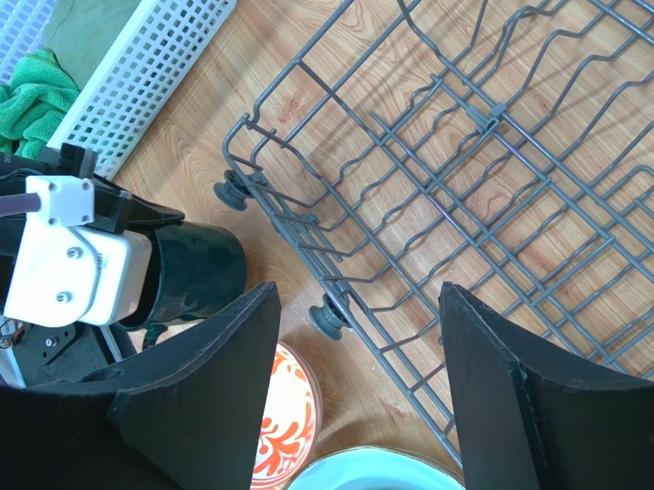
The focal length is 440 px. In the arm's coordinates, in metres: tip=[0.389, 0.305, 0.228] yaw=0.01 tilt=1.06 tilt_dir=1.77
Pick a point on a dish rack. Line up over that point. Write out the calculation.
Dish rack: pixel (542, 154)
Where the gripper would land: (446, 302)
Error right in the image ≈ 0.077 m
Error up in the image ≈ 0.108 m
Image right, in the arm's axes = (cos(yaw), sin(yaw)) = (cos(0.01), sin(0.01)) = (1.000, 0.010)
Image up, in the arm's axes = (-sin(yaw), cos(yaw)) = (-0.010, 1.000)
Move = error right × image right + error up × image up = 0.077 × (1.000, 0.010) + 0.108 × (-0.010, 1.000) = (0.076, 0.109) m
Target = tip + move = (0.389, 0.305) + (0.076, 0.109) = (0.465, 0.414) m
Distance to move = √(0.076² + 0.109²) = 0.133 m
Lined up already (within 0.02 m)? 0.133 ≥ 0.02, so no
